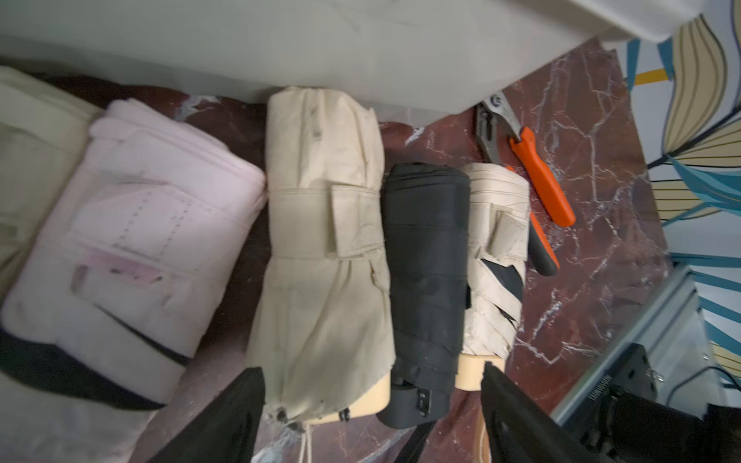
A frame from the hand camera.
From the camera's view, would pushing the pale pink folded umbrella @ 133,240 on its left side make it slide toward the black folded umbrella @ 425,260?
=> Yes.
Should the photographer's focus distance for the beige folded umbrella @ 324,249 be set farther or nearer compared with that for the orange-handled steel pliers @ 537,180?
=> Nearer.
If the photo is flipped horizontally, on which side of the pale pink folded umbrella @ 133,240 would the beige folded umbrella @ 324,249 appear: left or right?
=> Left.
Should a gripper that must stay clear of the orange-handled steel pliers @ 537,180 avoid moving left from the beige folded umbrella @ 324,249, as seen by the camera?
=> No.
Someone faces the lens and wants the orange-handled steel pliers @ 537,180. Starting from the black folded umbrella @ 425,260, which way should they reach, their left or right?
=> Left.
